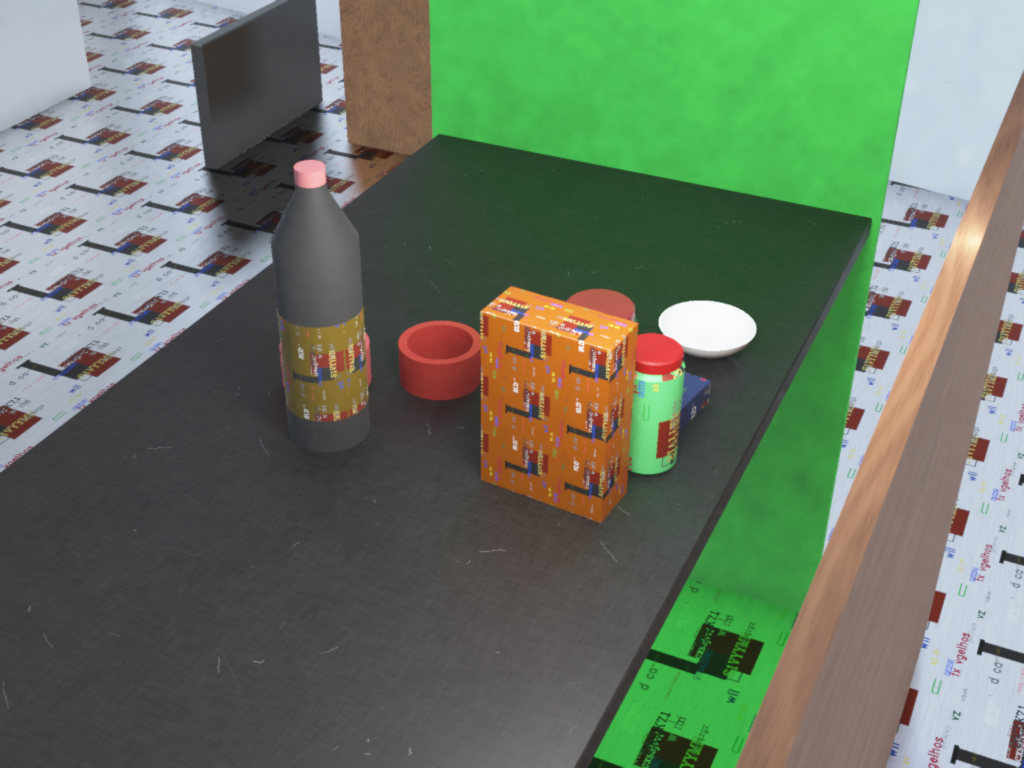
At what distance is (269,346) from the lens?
1631 mm

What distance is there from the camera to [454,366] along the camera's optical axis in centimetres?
151.8

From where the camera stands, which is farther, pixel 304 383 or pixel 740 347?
pixel 740 347

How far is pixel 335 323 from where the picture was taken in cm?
137.1

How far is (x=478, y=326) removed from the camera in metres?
1.675

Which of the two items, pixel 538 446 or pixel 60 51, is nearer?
pixel 538 446

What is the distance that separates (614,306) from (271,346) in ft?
1.398

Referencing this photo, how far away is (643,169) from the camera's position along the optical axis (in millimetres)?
2053

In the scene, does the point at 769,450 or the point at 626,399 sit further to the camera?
the point at 769,450

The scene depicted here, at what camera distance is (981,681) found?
222.2cm

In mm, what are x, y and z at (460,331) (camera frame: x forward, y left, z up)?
(1580, 60, 61)

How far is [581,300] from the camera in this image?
1504 millimetres

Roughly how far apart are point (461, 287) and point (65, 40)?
2954mm

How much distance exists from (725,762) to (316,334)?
1078 mm

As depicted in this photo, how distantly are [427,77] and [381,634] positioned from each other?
2.795 meters

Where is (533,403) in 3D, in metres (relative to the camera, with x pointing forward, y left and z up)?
(1.325, -0.021, -0.019)

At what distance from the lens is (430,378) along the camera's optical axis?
1.523 meters

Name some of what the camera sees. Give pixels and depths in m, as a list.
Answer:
- jar (656, 404): 1.368 m
